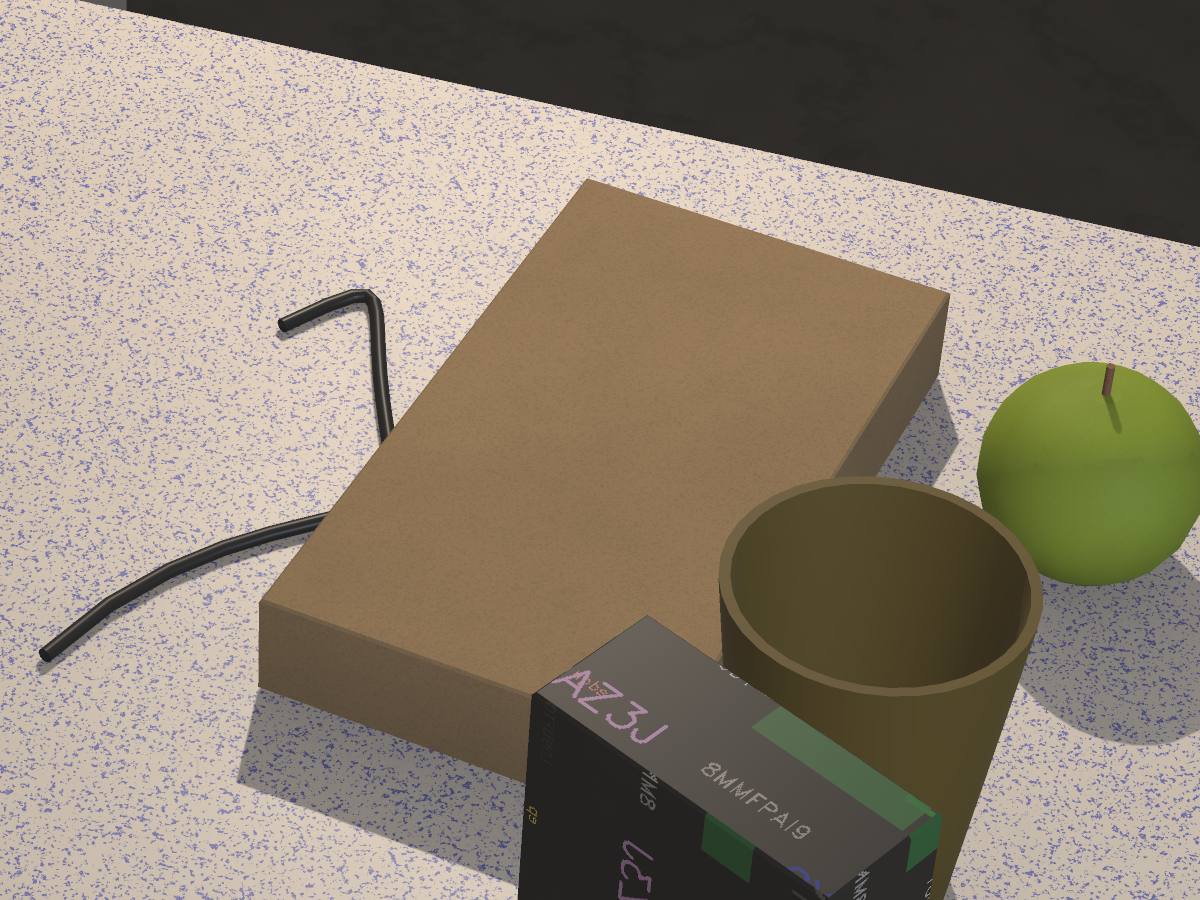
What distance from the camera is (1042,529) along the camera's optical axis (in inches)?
46.07

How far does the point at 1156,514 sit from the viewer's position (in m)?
1.167

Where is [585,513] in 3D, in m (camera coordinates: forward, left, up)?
(1.162, 0.004, -0.018)

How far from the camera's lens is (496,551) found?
45.18 inches

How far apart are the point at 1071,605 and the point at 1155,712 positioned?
48 millimetres

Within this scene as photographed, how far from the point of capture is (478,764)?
1.129 meters

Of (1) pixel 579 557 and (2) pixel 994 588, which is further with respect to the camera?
(1) pixel 579 557

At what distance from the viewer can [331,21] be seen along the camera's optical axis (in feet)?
8.141

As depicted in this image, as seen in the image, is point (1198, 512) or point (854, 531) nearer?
point (854, 531)

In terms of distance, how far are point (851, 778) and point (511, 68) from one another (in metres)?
1.595

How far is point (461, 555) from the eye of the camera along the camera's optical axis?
114.5cm

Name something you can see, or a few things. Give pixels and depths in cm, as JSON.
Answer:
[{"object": "box", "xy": [590, 467], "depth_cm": 117.7}]

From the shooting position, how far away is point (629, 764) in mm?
893

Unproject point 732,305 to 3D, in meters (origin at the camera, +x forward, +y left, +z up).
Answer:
(1.238, -0.040, 0.043)

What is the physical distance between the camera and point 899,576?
1.084 metres

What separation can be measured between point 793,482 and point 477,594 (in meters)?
0.104

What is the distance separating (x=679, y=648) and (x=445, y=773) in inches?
8.71

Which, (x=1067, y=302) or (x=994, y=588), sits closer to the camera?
(x=994, y=588)
